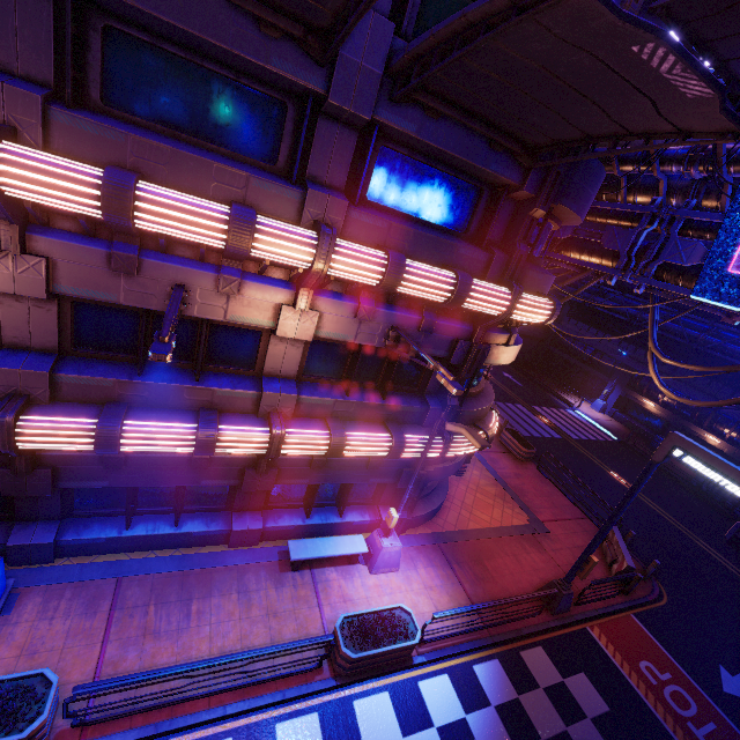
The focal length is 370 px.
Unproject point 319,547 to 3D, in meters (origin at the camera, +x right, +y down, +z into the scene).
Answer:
(-1.52, 5.37, 11.19)

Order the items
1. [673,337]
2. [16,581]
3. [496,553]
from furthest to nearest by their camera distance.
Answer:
[673,337]
[496,553]
[16,581]

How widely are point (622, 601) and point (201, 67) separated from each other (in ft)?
66.7

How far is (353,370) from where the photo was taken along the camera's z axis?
10367 mm

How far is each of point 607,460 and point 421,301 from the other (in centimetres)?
2407

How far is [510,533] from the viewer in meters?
15.5

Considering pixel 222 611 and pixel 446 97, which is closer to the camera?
pixel 446 97

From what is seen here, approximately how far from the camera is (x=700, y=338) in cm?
2811

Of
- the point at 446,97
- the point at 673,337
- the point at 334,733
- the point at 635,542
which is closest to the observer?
the point at 446,97

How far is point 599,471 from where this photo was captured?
946 inches

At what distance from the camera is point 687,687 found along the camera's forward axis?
38.7 feet

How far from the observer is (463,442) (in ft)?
38.2

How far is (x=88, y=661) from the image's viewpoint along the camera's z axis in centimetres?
779

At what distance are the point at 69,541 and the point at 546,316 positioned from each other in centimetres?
1399

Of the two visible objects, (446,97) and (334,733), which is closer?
(446,97)

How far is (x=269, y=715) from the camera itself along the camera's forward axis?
806cm

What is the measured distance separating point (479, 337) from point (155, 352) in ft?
27.1

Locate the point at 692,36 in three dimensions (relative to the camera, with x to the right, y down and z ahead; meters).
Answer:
(7.14, -7.40, 8.20)

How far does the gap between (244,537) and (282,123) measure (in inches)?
425

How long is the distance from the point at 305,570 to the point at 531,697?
7025 mm

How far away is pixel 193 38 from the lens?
19.7 feet

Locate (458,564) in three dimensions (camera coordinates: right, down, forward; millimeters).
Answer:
(3153, 6944, 13188)

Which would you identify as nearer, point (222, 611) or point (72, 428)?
point (72, 428)
